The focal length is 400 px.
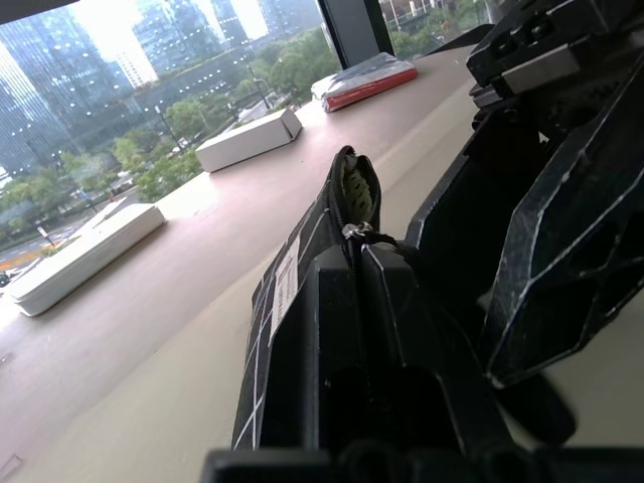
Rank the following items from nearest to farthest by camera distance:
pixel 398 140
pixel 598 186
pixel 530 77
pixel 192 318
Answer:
pixel 598 186 < pixel 530 77 < pixel 192 318 < pixel 398 140

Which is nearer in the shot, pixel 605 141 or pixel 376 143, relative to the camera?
pixel 605 141

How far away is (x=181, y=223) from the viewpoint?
451 millimetres

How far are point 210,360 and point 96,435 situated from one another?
0.068 meters

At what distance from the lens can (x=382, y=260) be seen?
0.083 metres

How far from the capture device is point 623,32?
8.8 centimetres

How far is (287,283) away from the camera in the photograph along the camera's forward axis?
136mm

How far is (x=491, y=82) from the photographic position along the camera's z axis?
11.8 centimetres

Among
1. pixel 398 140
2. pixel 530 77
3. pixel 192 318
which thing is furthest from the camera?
pixel 398 140

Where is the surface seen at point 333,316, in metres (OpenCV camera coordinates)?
(0.002, 0.012, 0.066)

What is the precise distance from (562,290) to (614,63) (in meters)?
0.059

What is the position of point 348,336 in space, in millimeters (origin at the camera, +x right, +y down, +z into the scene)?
(4, 15, 64)

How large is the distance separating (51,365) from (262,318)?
8.99 inches

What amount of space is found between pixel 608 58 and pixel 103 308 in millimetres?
369

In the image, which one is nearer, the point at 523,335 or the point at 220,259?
the point at 523,335

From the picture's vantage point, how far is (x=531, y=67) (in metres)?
0.106

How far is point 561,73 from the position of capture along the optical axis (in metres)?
0.101

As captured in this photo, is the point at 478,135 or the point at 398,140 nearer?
the point at 478,135

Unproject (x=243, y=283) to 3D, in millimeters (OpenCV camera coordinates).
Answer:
(-53, 26, 277)

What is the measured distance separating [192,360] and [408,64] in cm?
49.2

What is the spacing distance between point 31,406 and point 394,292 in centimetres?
28.3

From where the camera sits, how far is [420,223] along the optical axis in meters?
0.125

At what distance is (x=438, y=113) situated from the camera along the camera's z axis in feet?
1.262
